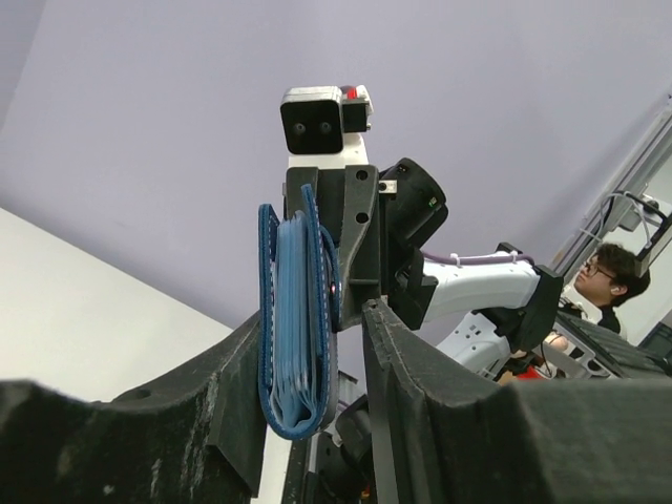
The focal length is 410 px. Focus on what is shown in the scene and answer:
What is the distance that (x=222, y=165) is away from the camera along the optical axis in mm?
767

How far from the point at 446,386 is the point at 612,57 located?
856 mm

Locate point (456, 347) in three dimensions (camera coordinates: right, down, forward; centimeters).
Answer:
(15.9, 12.2, 55.5)

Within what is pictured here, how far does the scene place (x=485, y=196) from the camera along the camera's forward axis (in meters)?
0.77

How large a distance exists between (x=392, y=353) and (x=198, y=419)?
0.04 metres

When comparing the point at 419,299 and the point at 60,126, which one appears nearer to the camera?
the point at 419,299

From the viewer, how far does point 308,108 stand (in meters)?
0.28

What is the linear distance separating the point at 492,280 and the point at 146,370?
50.1 cm

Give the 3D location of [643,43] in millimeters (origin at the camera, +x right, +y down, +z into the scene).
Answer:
(518, -363, 692)

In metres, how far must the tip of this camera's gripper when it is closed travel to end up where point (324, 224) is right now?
0.13

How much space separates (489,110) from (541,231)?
251mm

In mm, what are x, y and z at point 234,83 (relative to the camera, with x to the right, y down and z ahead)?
(-185, -308, 725)

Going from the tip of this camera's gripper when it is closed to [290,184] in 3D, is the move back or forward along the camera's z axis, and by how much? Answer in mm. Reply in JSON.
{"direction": "forward", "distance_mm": 122}

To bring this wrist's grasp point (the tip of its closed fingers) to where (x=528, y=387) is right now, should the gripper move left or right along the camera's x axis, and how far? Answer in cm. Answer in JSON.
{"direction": "right", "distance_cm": 2.2}

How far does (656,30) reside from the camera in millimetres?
687

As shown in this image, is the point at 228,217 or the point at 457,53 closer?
the point at 457,53

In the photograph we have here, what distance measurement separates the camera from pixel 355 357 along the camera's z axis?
0.88 m

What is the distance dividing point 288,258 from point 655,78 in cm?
86.7

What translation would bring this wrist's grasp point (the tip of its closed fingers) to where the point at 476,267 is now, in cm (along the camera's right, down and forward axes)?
(16.6, -0.7, 32.8)

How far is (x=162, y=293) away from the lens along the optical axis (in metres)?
0.81

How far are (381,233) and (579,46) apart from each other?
25.88 inches

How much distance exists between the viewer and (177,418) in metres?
0.06

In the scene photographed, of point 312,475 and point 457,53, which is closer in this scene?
point 312,475

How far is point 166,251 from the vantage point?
32.08 inches

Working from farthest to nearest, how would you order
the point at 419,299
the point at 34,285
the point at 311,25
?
the point at 311,25
the point at 34,285
the point at 419,299

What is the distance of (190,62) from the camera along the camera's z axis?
71.7 cm

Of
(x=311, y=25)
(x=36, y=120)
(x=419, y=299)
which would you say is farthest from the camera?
(x=36, y=120)
